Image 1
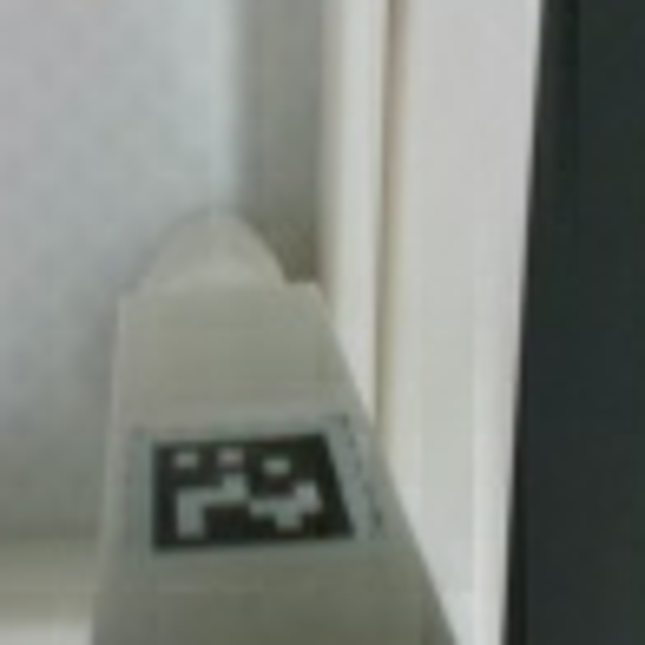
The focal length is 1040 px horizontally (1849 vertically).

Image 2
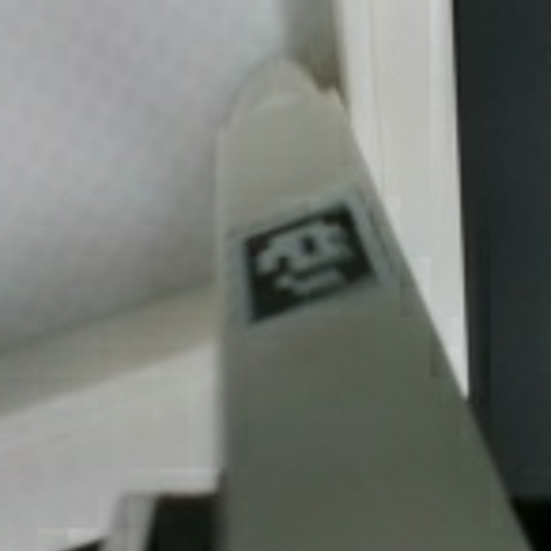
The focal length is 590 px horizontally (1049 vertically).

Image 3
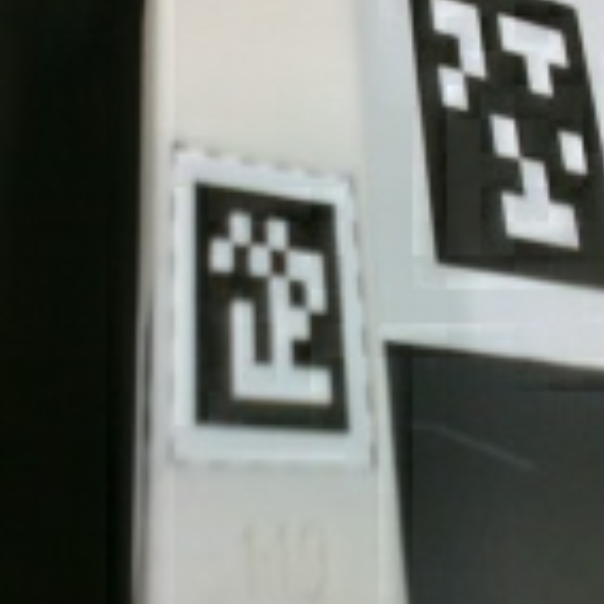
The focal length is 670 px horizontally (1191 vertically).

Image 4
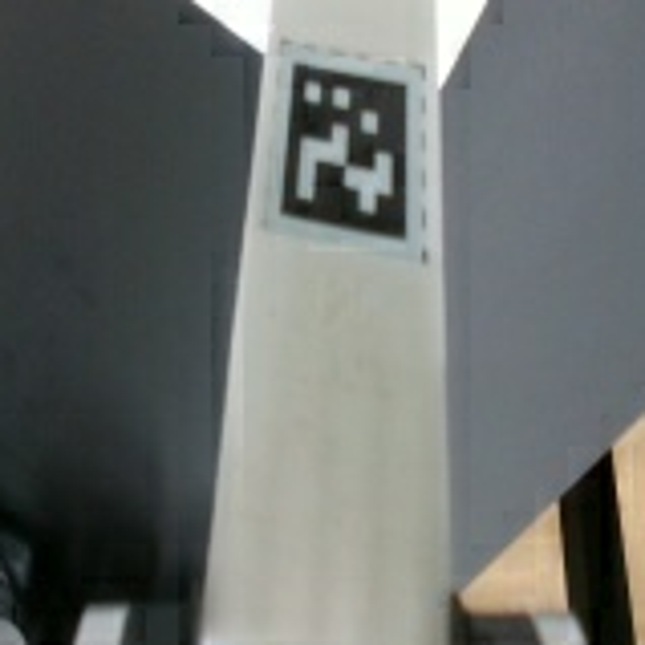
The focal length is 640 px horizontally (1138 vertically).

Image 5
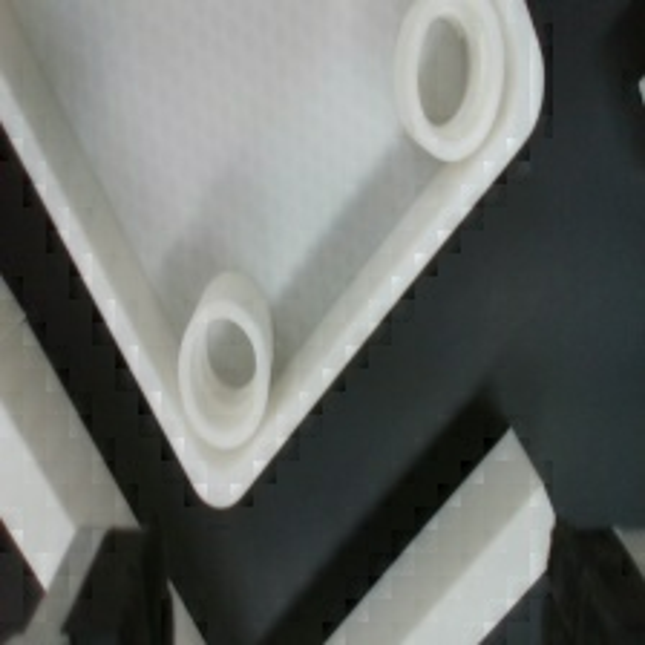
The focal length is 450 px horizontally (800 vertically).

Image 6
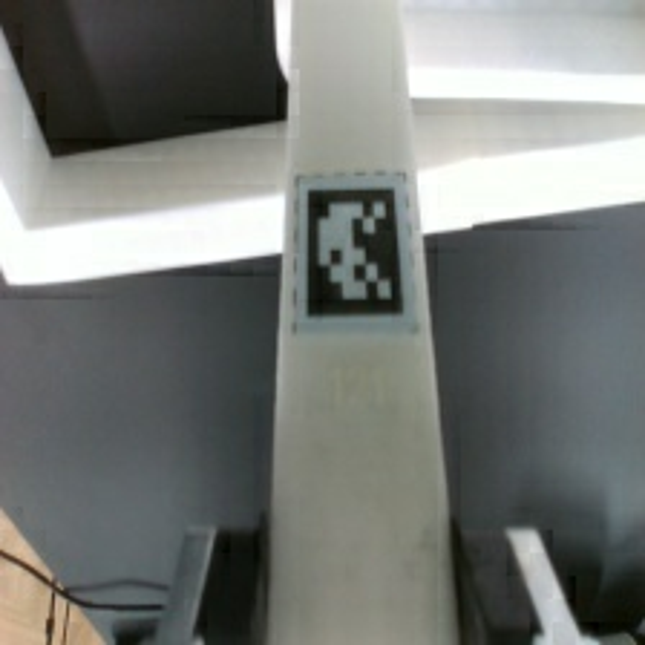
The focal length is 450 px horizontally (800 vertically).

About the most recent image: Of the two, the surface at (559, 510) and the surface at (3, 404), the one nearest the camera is the surface at (3, 404).
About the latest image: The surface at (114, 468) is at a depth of 13.7 inches.
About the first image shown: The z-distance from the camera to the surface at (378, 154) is 6.6 inches.
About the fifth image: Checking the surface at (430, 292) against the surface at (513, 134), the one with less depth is the surface at (513, 134).
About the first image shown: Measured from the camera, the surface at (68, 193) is 7.3 inches away.
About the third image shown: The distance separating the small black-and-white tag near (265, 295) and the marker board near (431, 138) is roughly 2.7 inches.
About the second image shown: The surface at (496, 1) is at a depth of 6.9 inches.
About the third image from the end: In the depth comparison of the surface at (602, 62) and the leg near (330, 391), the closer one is the leg near (330, 391).
